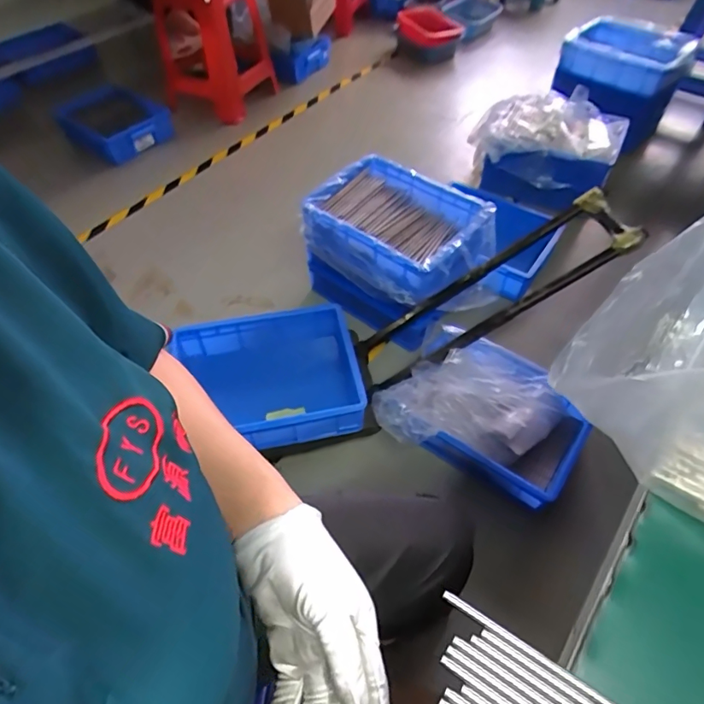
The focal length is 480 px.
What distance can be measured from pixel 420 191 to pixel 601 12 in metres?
1.044

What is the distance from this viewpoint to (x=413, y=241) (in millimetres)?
1213

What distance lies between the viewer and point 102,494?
186 mm

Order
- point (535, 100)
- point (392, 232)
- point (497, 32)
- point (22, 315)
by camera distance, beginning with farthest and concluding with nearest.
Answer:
point (497, 32), point (535, 100), point (392, 232), point (22, 315)

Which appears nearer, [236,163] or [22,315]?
[22,315]

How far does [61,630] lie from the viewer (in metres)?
0.161

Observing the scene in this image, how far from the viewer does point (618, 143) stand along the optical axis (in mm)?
1416

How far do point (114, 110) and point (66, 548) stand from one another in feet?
7.514

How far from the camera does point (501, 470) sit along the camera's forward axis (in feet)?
3.296

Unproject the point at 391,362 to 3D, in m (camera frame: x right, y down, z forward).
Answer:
(0.110, 0.030, 1.331)

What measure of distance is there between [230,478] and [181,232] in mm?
1598

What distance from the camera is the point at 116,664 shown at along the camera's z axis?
0.172m

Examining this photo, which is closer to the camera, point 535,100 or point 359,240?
point 359,240

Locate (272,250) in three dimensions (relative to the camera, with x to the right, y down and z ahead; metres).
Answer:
(-0.291, -0.368, 1.746)

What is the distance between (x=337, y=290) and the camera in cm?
132.3

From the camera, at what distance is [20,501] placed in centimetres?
16.5

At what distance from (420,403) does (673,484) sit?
2.504ft

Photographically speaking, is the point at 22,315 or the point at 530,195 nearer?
the point at 22,315

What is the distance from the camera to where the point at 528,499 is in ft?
3.300

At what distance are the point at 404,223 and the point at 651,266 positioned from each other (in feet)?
3.084

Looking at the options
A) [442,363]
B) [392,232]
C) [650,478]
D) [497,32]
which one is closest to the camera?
[650,478]

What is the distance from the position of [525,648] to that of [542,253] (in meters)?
1.149

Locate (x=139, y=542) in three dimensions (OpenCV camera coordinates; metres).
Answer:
(-0.085, 0.076, 0.191)
